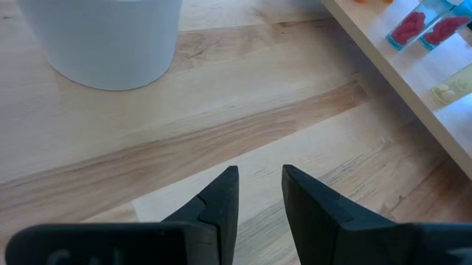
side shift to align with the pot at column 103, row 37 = left by 8.2 centimetres
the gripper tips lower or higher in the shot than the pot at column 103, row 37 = lower
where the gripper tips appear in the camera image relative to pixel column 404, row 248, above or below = above
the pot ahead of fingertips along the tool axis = 3.9 centimetres
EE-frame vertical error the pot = up by 6.1 centimetres
